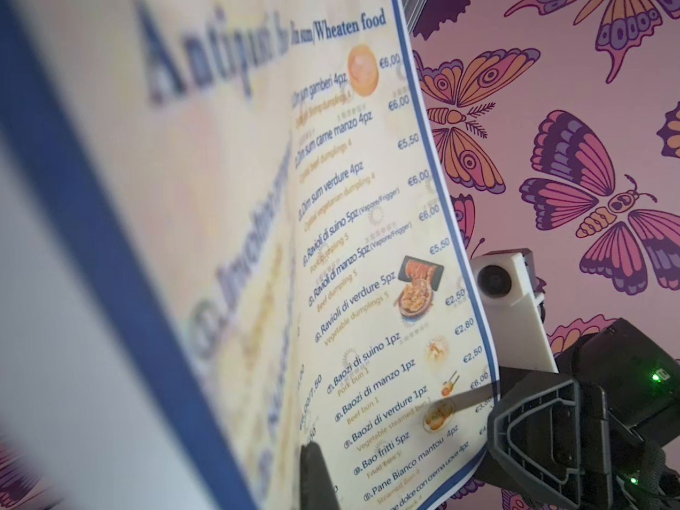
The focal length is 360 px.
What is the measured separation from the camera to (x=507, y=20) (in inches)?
24.60

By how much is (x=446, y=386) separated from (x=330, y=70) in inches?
6.54

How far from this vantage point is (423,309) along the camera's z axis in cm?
18.9

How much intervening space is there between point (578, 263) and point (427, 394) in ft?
1.673

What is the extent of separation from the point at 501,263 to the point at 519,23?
0.539 m

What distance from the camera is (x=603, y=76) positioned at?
0.581 meters

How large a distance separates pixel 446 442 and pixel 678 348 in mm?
538

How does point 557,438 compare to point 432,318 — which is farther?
point 557,438

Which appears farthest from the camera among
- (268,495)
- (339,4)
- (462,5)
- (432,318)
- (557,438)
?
(462,5)

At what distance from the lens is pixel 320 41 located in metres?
0.120

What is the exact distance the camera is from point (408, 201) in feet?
0.572

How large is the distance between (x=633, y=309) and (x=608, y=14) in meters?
0.406

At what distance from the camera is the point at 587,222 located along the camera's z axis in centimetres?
59.3

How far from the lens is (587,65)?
0.588 m

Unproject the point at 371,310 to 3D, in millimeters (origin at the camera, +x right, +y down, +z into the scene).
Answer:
(13, 24, 164)

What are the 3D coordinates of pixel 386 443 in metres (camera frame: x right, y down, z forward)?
(0.022, 0.089, 0.184)

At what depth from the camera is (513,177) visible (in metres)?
0.628

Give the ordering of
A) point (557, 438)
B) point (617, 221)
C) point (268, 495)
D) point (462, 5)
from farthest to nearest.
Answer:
1. point (462, 5)
2. point (617, 221)
3. point (557, 438)
4. point (268, 495)

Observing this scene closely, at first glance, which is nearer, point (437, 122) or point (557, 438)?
point (557, 438)

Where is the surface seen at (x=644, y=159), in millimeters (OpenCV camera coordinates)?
(430, -128, 568)

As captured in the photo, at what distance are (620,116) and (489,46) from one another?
0.217 metres

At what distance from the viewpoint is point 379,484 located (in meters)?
0.181

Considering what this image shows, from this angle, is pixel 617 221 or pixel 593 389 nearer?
pixel 593 389
